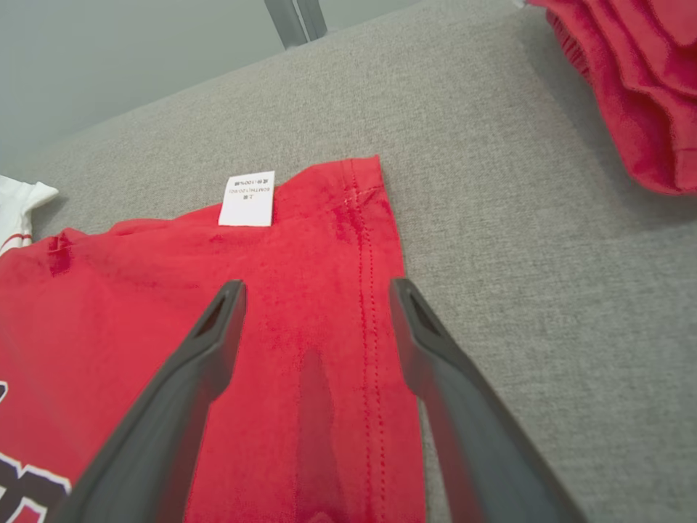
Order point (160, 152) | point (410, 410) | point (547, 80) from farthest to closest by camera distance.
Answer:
point (160, 152)
point (547, 80)
point (410, 410)

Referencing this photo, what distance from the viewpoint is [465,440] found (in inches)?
2.54

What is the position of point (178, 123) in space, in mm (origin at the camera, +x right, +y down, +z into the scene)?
(-136, -111, 273)

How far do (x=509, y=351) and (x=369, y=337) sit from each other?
4.6cm

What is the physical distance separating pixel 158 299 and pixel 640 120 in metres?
0.21

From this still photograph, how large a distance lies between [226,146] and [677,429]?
0.800ft

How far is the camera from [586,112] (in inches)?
6.55

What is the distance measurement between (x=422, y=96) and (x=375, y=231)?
0.09 m

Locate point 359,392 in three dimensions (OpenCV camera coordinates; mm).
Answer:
(4, 46, 126)

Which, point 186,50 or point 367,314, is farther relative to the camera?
point 186,50

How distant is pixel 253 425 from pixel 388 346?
0.06 m

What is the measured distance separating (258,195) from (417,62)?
0.13 m

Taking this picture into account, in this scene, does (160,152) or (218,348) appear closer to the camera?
(218,348)

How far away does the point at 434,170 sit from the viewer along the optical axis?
17.1 cm

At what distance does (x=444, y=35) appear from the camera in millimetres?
229

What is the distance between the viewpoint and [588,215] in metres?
0.14

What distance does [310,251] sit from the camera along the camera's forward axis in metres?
0.16

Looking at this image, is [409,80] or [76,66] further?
[76,66]

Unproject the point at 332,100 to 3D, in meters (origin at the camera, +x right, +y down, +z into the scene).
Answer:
(-0.010, -0.101, 0.224)

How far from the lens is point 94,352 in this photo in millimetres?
163

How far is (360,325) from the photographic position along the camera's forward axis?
0.450ft

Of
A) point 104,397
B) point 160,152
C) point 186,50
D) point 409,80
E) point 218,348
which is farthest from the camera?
point 186,50

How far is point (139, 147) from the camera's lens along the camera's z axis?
0.887 ft
